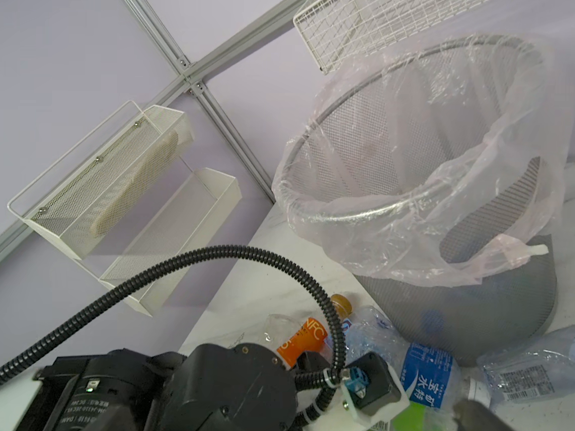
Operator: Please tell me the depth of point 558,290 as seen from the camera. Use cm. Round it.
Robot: 42
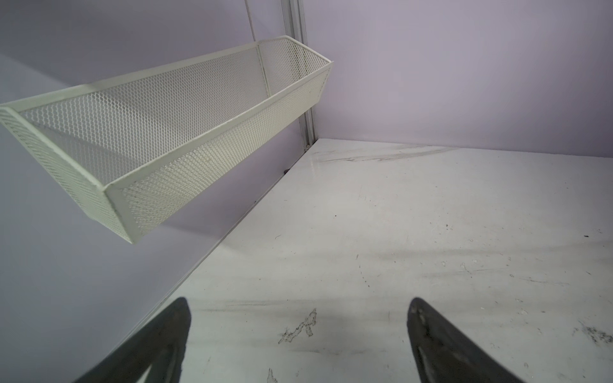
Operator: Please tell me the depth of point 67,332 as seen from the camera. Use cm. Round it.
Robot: 24
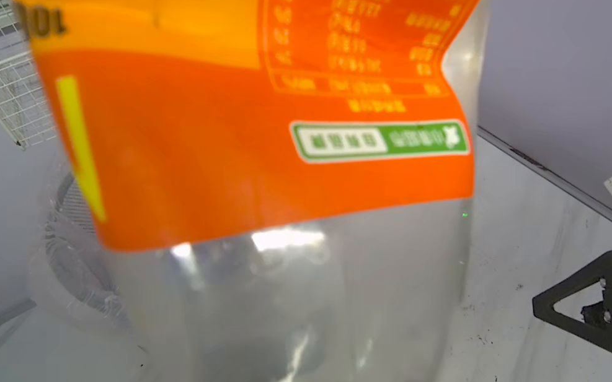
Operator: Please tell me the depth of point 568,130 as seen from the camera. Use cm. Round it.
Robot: 71
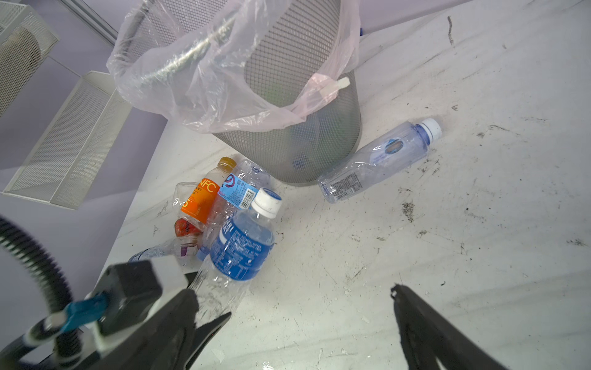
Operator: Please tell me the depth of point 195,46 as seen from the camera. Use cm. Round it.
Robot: 14
